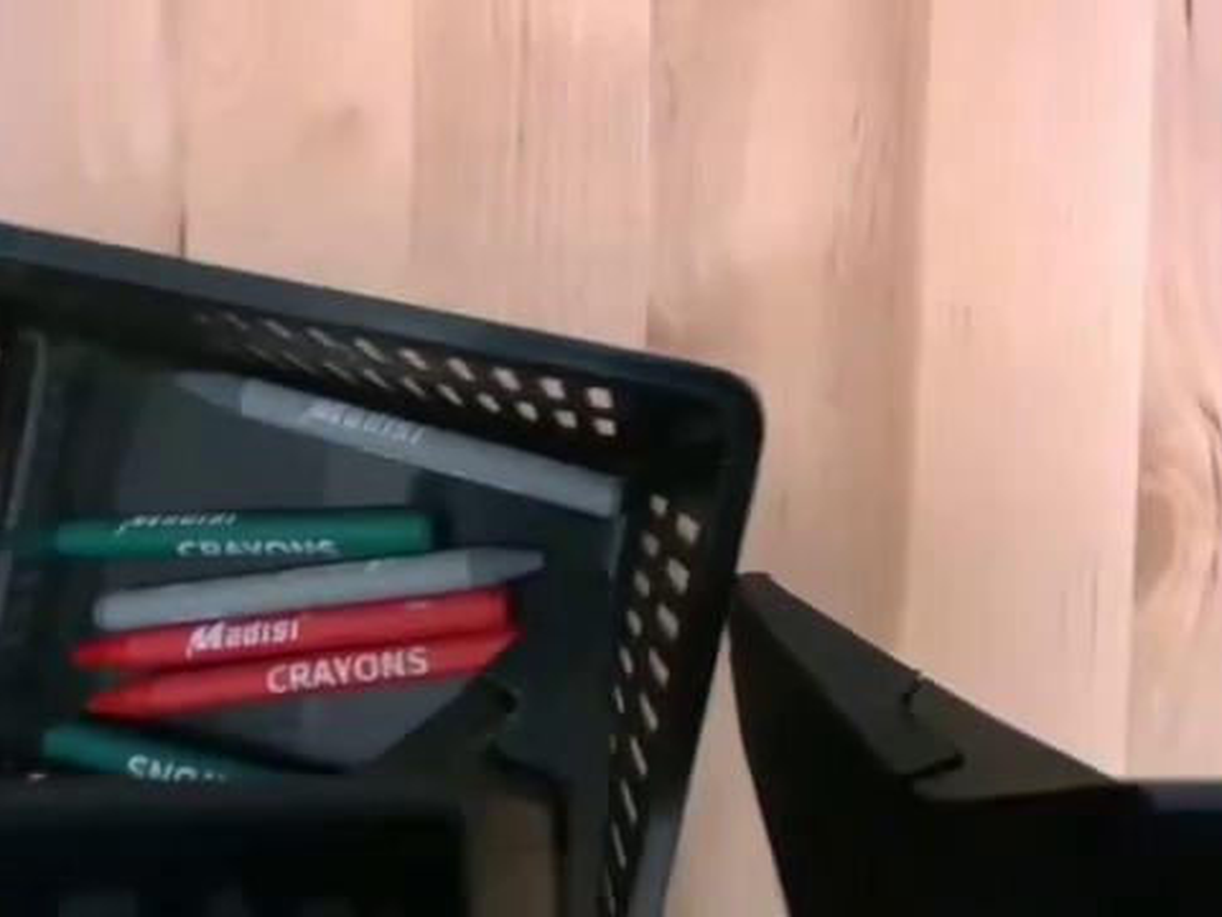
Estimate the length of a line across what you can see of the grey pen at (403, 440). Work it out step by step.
Actual size ≈ 9.0 cm
Edge pixels: (178, 378), (620, 500)
Size in pixels = √((620 − 178)² + (500 − 378)²) = 459 px
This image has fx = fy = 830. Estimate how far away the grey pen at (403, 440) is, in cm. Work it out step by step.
Depth = focal length × actual size ÷ size in pixels = 830 × 9.0 ÷ 459 = 16.3 cm
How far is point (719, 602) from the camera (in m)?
0.102
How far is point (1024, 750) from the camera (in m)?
0.063
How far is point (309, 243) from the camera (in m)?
0.161
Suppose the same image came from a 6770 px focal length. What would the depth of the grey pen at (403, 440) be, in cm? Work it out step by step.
Depth = focal length × actual size ÷ size in pixels = 6770 × 9.0 ÷ 459 = 132.7 cm
